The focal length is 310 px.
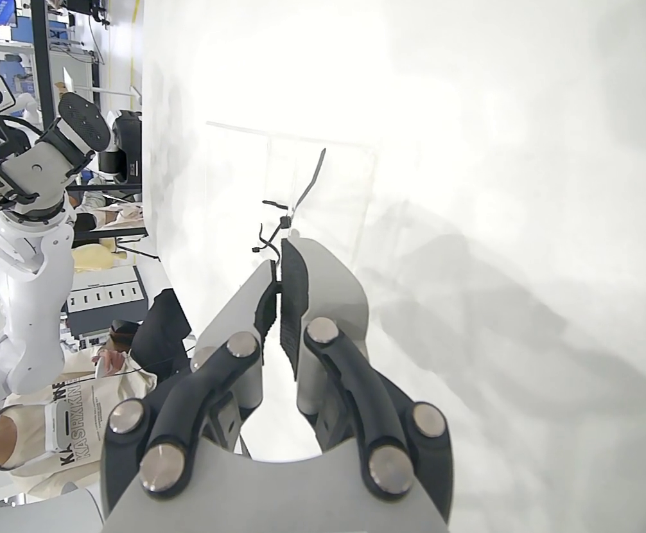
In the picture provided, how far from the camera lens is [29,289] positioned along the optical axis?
39.7cm

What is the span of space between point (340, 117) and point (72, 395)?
1.188 meters

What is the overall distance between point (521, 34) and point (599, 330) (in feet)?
0.297

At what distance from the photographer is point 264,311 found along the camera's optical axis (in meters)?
0.100

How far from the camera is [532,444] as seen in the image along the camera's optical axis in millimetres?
113

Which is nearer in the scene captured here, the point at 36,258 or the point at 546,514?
the point at 546,514

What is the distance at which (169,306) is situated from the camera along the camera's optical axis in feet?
2.990

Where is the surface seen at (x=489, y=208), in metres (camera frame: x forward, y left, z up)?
(0.110, -0.056, 0.019)

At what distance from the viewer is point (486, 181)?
10.9cm

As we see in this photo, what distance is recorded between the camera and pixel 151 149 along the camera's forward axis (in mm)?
422

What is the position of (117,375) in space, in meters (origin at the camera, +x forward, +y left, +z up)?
(0.977, 0.683, -0.374)

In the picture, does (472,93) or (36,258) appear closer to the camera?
(472,93)

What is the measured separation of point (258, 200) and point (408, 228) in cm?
12.4

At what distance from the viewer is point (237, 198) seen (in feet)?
0.807

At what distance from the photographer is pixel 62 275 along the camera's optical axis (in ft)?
1.408

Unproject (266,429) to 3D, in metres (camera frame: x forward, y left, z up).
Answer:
(0.268, 0.049, -0.141)

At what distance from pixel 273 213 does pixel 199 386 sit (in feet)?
0.492

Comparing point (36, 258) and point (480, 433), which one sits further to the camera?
point (36, 258)

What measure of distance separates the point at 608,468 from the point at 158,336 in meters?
1.038

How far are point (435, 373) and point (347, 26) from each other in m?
0.162

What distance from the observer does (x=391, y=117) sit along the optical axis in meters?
0.131

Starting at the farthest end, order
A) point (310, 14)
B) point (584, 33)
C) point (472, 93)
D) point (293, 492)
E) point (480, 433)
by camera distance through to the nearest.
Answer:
point (310, 14) > point (480, 433) > point (472, 93) > point (584, 33) > point (293, 492)

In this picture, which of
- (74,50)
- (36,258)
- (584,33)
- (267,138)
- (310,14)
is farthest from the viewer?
(74,50)
